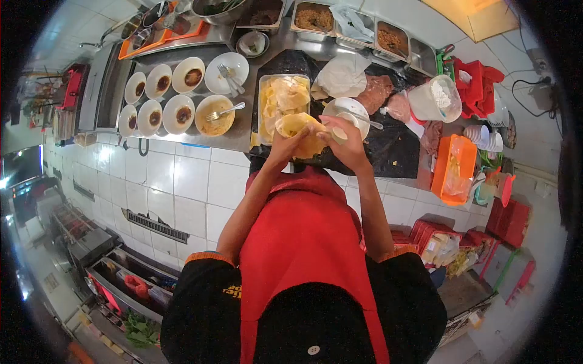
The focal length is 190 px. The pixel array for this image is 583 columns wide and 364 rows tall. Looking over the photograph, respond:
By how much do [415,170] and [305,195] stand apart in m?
0.54

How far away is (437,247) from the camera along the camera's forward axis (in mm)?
1317

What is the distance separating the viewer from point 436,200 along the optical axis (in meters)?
1.62

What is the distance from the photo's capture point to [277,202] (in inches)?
18.17

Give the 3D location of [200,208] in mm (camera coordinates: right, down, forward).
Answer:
(-832, 244, 1651)

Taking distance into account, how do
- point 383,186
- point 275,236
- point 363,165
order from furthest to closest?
point 383,186 → point 363,165 → point 275,236

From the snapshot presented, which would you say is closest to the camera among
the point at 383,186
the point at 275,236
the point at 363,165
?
the point at 275,236

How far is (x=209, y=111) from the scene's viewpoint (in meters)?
0.62

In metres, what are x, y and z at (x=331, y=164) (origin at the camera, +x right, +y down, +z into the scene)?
(0.164, -0.068, 0.684)

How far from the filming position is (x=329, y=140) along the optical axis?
42.2 cm

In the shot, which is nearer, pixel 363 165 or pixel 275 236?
pixel 275 236

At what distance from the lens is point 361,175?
427 millimetres

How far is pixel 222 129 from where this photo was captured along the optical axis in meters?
0.62

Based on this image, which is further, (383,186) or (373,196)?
(383,186)

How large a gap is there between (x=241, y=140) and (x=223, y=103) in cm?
15.8

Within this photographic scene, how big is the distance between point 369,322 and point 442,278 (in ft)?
8.75

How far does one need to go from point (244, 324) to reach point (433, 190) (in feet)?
2.74

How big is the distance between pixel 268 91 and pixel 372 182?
1.387 ft

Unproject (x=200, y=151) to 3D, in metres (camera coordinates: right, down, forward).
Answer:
(-0.785, -0.287, 1.540)

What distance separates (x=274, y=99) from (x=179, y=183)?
1476 millimetres

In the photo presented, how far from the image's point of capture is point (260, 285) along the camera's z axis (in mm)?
228

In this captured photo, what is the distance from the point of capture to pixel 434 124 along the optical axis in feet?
2.00
